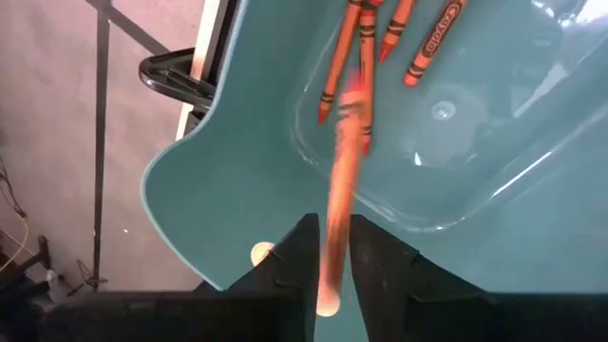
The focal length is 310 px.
Query: lateral offset of the teal tray at pixel (484, 177) from the gripper fingers?
[A] 10.2 cm to the left
[B] 10.2 cm to the right
Result: B
Query: What's the hand-relative offset to the orange crayon at pixel (431, 43)?
[A] 5.7 cm to the right / 6.5 cm down / 8.4 cm forward
[B] 5.7 cm to the right / 6.5 cm up / 8.4 cm forward
[C] 5.7 cm to the left / 6.5 cm up / 8.4 cm forward
[D] 5.7 cm to the left / 6.5 cm down / 8.4 cm forward
Result: B
Query: Along the approach direction, how far must the gripper still advance to reach the teal tray at pixel (484, 177)?
[A] 12.6 cm
[B] 8.4 cm
[C] 18.9 cm
Result: B
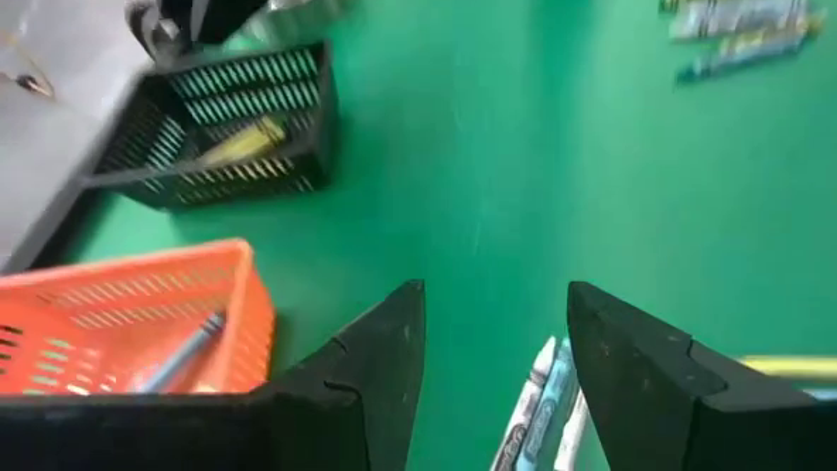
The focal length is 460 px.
Query: lateral offset of the black basket at pixel (195, 102) from the gripper fingers?
[A] 21.7 cm to the left
[B] 21.7 cm to the right
Result: A
Query: What's the hand-relative offset to the orange basket at pixel (99, 317)?
[A] 22.0 cm to the right / 8.9 cm down / 13.3 cm forward
[B] 22.0 cm to the right / 8.9 cm up / 13.3 cm forward
[C] 22.0 cm to the left / 8.9 cm down / 13.3 cm forward
[D] 22.0 cm to the left / 8.9 cm up / 13.3 cm forward
Result: C
Query: Along the approach direction, how far must the gripper still advance to reach the black basket at pixel (195, 102)?
[A] 27.2 cm
[B] 59.6 cm
Result: A
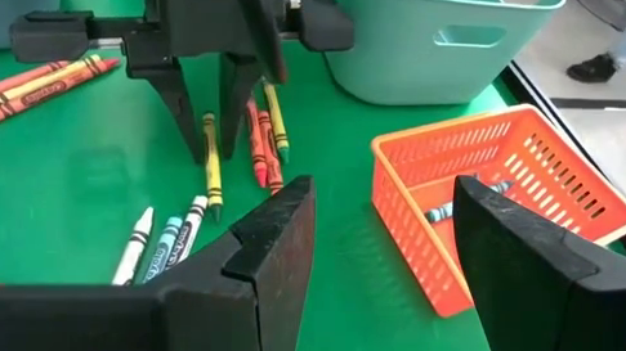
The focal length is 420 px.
Query: lateral offset of the blue crayon at pixel (173, 223) from the gripper fingers?
[A] 11.5 cm to the left
[B] 11.5 cm to the right
Result: A
Query: Along the approach direction, how far must the gripper still advance to reach the yellow crayon at pixel (214, 163)?
[A] 15.1 cm
[B] 27.9 cm
Result: A
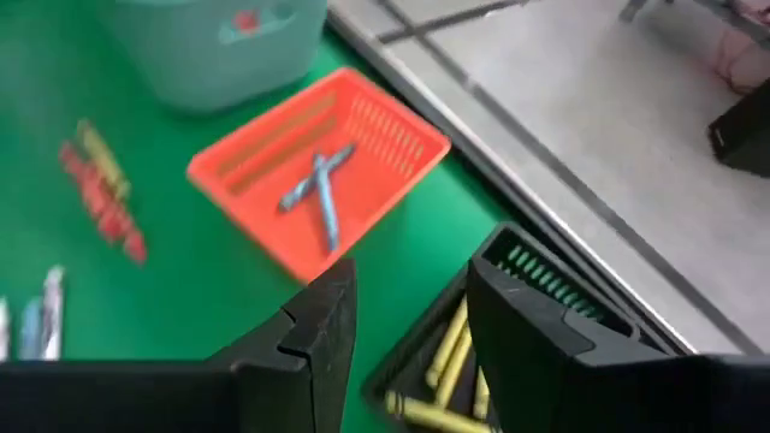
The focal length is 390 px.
Query: lateral offset of the orange basket at pixel (341, 113) from the gripper fingers?
[A] 4.8 cm to the left
[B] 4.8 cm to the right
Result: A
Query: Along the approach direction, how far must the gripper still advance to reach the yellow-green crayon at pixel (437, 367)?
[A] 11.0 cm
[B] 4.6 cm
[C] 7.1 cm
[D] 16.9 cm
Result: A
